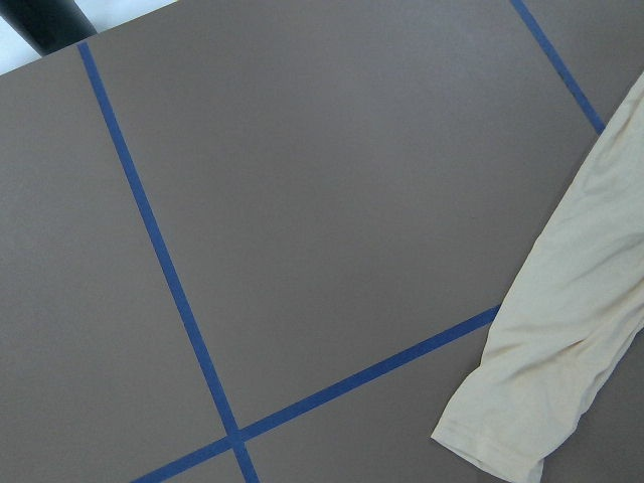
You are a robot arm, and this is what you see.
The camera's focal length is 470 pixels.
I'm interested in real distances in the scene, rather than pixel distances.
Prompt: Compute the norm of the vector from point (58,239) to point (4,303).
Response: approx. 0.068 m

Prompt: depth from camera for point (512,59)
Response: approx. 0.434 m

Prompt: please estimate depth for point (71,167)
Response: approx. 0.421 m

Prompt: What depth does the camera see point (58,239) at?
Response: approx. 0.406 m

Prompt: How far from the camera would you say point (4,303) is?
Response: approx. 0.395 m

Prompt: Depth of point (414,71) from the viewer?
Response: approx. 0.434 m

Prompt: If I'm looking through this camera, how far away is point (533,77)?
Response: approx. 0.430 m

